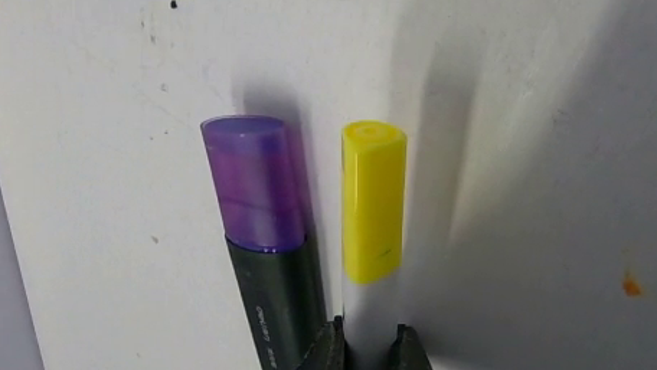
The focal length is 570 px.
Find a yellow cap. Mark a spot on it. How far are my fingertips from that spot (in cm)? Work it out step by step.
Where the fingertips would meet: pixel (377, 337), depth: about 14.9 cm
Yellow cap: pixel (375, 144), depth: about 10.3 cm
Ahead = object depth - fingertip depth = 10.3 - 14.9 = -4.6 cm
Right of the fingertips: about 0.1 cm
Down from the fingertips: about -4.1 cm
Total distance = sqrt(ahead^2 + right^2 + down^2) = sqrt((-4.6)^2 + 0.1^2 + (-4.1)^2) = 6.2 cm
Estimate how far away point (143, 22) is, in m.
0.166
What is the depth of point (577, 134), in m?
0.101
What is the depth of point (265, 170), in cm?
14.0
